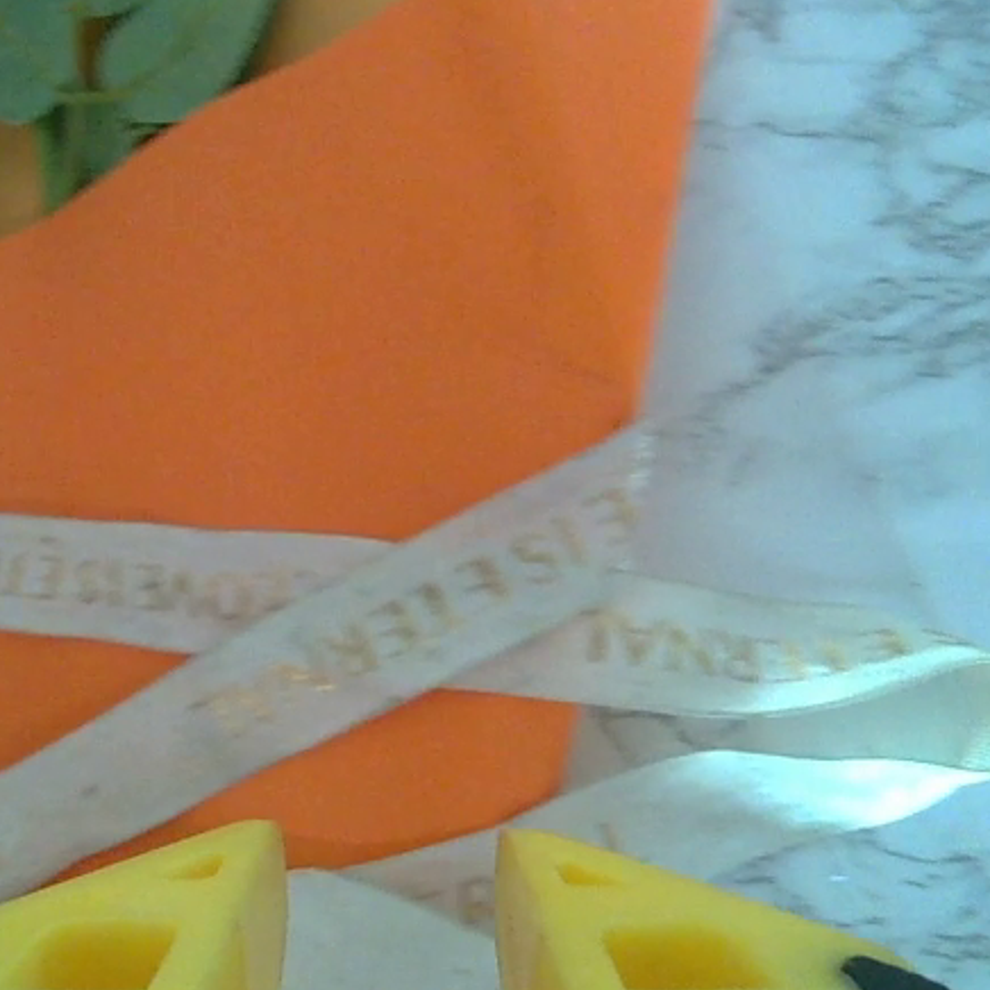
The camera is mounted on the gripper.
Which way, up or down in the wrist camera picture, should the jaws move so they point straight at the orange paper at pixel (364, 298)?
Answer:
Up
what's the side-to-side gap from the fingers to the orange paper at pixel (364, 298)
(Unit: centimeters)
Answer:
Left by 0.6 centimeters
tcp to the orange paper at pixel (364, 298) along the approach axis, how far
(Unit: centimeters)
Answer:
Approximately 10.5 centimeters
